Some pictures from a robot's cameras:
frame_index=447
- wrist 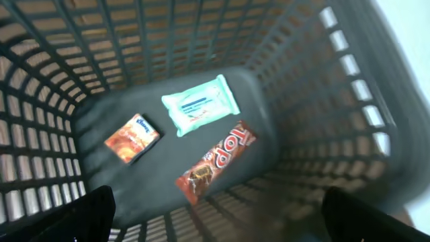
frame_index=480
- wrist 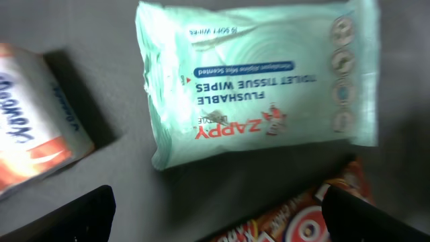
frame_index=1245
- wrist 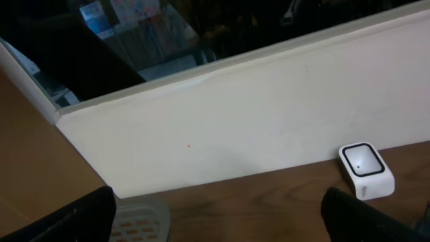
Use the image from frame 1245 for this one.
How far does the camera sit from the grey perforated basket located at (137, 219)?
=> around 39.1 cm
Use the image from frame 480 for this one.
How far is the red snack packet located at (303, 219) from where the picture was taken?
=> around 13.0 cm
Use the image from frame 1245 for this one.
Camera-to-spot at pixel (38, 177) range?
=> around 56.7 cm
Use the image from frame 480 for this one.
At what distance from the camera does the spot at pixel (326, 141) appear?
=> around 14.1 cm
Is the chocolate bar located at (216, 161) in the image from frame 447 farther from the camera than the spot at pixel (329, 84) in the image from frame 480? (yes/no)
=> yes
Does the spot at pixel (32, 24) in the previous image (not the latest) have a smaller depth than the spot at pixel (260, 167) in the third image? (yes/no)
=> yes
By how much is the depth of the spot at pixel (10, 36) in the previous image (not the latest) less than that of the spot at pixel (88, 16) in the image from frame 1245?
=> 42.5 cm
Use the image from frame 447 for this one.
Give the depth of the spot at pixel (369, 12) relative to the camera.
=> around 24.4 cm
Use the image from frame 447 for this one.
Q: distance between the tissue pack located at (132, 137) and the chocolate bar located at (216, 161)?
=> around 15.1 cm
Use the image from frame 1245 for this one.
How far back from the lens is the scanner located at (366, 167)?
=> around 53.0 cm
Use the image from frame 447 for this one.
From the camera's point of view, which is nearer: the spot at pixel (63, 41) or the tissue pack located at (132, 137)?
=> the spot at pixel (63, 41)
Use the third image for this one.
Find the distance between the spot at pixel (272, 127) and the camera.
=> around 61.2 cm
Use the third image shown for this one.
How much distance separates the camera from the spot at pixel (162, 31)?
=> around 53.9 cm
